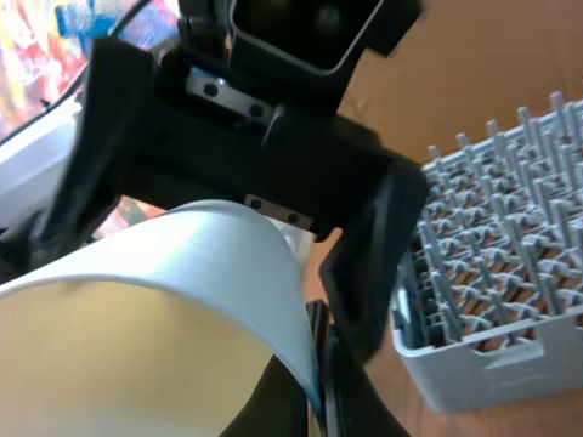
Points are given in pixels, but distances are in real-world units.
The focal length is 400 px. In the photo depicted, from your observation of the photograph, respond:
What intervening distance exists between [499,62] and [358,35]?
73.0 cm

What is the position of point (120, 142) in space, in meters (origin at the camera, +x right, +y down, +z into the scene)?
(-0.057, -0.025, 0.133)

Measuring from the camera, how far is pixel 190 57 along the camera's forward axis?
15.7 centimetres

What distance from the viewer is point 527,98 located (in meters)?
0.753

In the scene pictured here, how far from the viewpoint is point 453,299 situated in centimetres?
52.5

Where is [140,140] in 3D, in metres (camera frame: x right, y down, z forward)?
(-0.061, -0.032, 0.162)

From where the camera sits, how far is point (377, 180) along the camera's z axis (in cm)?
16.9

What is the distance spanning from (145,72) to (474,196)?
2.096 feet

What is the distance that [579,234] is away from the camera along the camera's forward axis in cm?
46.2

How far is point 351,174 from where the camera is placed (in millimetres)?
169

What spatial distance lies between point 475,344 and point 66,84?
103.5 centimetres

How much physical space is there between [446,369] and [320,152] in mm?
324

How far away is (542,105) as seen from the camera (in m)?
0.755

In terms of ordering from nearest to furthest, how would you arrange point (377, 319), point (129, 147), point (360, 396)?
point (360, 396), point (377, 319), point (129, 147)

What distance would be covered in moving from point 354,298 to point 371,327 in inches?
1.02

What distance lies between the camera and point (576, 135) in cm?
62.5

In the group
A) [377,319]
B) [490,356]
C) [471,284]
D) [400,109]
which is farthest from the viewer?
[400,109]

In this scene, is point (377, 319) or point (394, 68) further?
point (394, 68)

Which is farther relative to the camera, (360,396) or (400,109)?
(400,109)

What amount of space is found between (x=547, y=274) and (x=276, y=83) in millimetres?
470

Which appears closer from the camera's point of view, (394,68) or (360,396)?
(360,396)

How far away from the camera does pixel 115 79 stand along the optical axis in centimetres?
13.0

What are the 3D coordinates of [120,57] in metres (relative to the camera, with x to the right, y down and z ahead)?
(-0.056, -0.053, 0.132)
